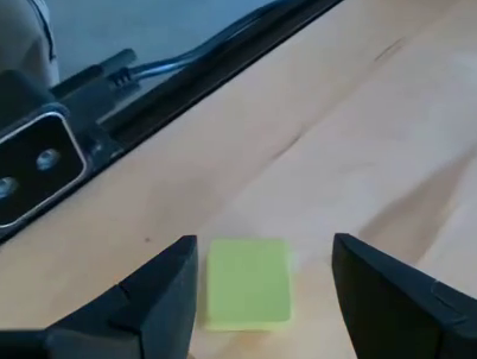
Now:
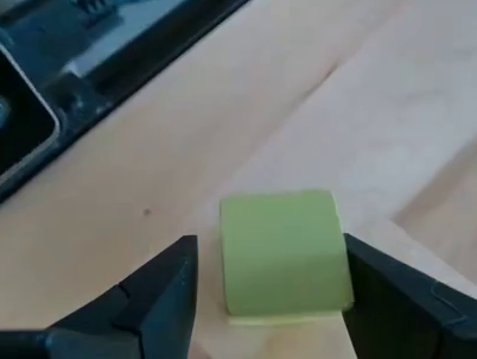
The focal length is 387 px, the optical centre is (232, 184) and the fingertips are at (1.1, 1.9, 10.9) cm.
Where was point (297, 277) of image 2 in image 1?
[257, 298]
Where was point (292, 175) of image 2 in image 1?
[257, 220]
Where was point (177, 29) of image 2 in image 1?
[177, 93]
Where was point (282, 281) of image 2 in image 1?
[248, 301]
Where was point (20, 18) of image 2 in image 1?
[70, 91]
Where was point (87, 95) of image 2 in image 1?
[104, 141]
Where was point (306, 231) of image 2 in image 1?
[264, 267]
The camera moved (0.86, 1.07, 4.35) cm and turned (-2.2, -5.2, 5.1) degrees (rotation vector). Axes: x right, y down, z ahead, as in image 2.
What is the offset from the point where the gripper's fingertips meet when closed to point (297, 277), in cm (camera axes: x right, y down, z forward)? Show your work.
In image 1: (257, 298)
Lens distortion: small
With the camera's turn undone = (257, 298) rotated by (2.2, 5.2, -5.1) degrees = (302, 279)
Disparity in x = 302 - 297 = 5 px, too small to triangulate
Depth by eye ≈ 9.2 cm
Right of the camera = (x - centre x) * depth / focal length = (297 - 232) * 9.2 / 387 = 1.5 cm
Down from the camera = (y - centre y) * depth / focal length = (277 - 184) * 9.2 / 387 = 2.2 cm
Offset = (right, down, depth) - fingertips = (1.5, 2.2, 9.2) - (1.1, 1.9, 10.9) = (0.4, 0.3, -1.7) cm
Would closing now pinch that exact spot? yes
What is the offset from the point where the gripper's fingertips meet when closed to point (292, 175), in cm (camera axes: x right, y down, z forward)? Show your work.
In image 1: (257, 220)
Lens distortion: small
With the camera's turn undone = (257, 220) rotated by (2.2, 5.2, -5.1) degrees = (295, 201)
Disparity in y = 201 - 175 = 26 px
Pixels from centre = 201 - 184 = 17 px
Depth = (focal length * move down - pixels from centre * move ahead) / disparity = (387 * 1.07 - 17 * 4.35) / 26 = (414.09 - 73.95) / 26 = 340.14 / 26 = 13.1 cm
Right of the camera = (x - centre x) * depth / focal length = (292 - 232) * 13.1 / 387 = 2.0 cm
Down from the camera = (y - centre y) * depth / focal length = (175 - 184) * 13.1 / 387 = -0.3 cm
Offset = (right, down, depth) - fingertips = (2.0, -0.3, 13.1) - (1.1, 1.9, 10.9) = (0.9, -2.2, 2.2) cm
Would closing now pinch that exact spot? no
